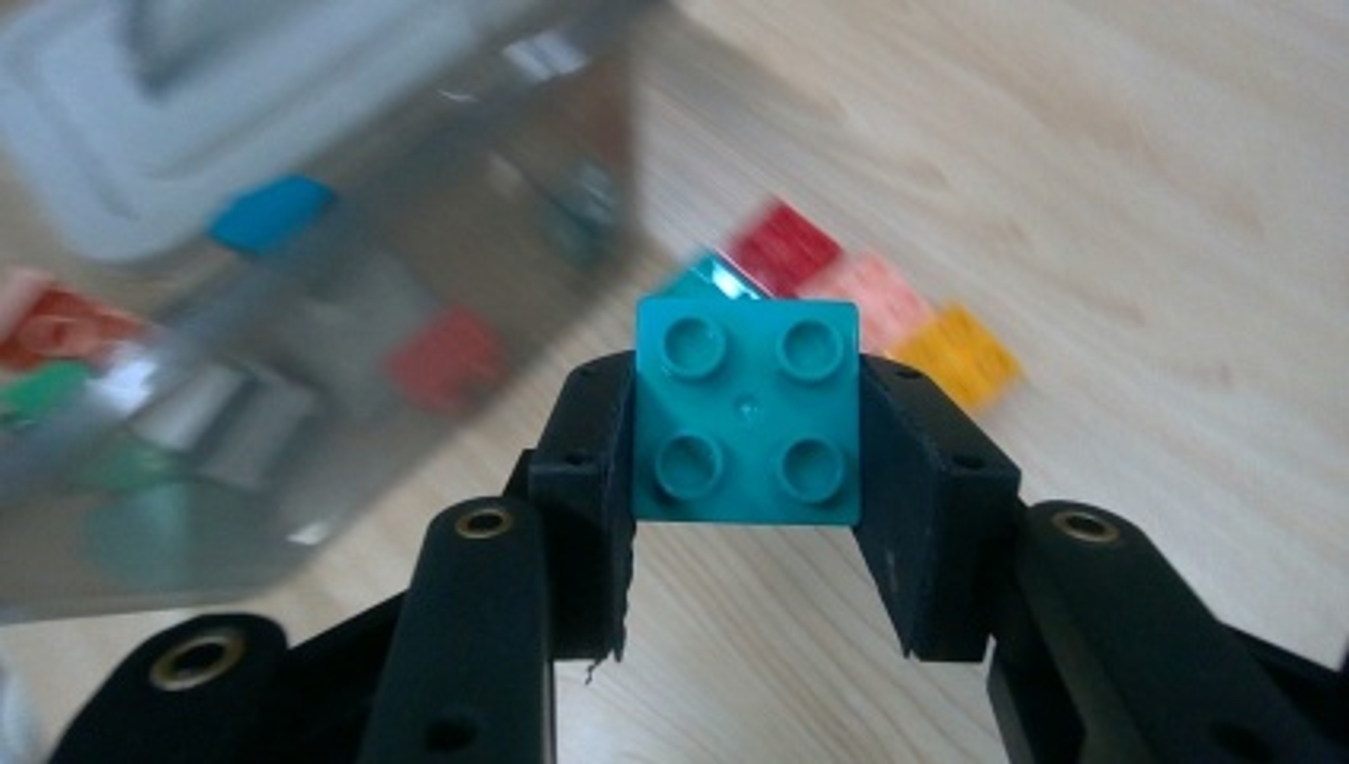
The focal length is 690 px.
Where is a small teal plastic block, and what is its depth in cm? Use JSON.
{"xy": [746, 450], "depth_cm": 10.5}
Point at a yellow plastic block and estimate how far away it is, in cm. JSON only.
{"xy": [952, 351], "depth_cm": 21.9}
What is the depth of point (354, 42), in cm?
30.0
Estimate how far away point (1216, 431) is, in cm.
22.3
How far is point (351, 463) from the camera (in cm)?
20.2
